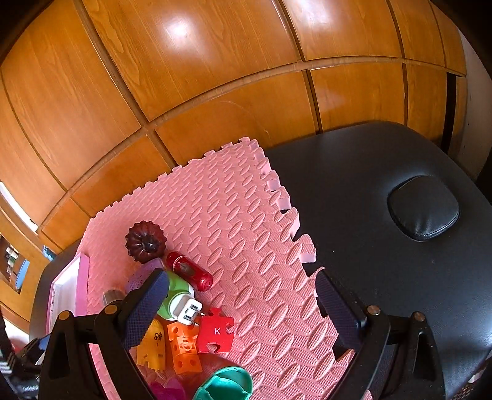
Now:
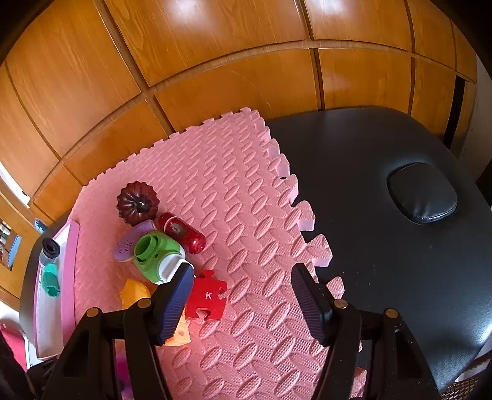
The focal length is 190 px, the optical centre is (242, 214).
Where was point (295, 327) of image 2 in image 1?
[299, 355]
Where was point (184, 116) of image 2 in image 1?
[185, 148]
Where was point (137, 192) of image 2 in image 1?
[144, 231]
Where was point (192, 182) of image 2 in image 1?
[197, 219]
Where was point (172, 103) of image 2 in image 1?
[173, 137]
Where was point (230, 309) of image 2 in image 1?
[238, 341]
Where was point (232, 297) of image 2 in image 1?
[240, 330]
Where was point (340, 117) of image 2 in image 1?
[338, 139]
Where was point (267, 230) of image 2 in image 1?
[271, 266]
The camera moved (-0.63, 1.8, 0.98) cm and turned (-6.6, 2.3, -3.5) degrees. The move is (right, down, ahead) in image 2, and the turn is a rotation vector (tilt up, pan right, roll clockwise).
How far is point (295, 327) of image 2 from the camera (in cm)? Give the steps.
Match in image 1: (299, 355)
Lens distortion: too large to triangulate
Depth ≈ 13.2 cm
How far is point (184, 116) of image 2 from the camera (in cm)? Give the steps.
Match in image 1: (185, 148)
Lens distortion: too large to triangulate
Depth ≈ 39.0 cm
